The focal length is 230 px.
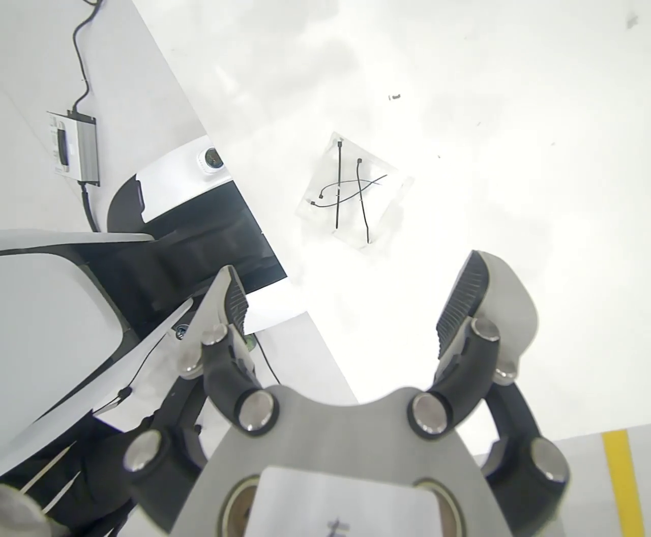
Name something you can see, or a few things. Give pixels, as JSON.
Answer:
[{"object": "clear sheet", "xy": [392, 199]}]

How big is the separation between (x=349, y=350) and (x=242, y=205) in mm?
574

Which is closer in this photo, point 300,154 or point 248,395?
point 248,395

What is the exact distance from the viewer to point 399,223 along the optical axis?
0.906 ft

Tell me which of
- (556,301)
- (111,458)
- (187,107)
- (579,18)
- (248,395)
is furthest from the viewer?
(187,107)

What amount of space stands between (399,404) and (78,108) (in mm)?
1613

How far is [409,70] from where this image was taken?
0.756ft

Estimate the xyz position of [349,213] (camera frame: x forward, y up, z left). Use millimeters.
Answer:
(281, 47, -6)

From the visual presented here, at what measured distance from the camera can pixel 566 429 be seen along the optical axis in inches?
12.66

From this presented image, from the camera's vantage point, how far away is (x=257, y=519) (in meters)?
0.04

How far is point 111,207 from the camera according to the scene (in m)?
0.69

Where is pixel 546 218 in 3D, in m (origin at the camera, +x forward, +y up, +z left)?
(0.252, 0.036, -0.225)

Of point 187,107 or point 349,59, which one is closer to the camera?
point 349,59

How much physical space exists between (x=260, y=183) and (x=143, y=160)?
43.30 inches

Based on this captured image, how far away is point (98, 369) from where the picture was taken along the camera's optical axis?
0.972 feet

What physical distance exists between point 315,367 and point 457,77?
49.75 inches

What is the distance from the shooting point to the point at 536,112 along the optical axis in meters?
0.23

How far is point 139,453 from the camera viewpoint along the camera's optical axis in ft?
0.20
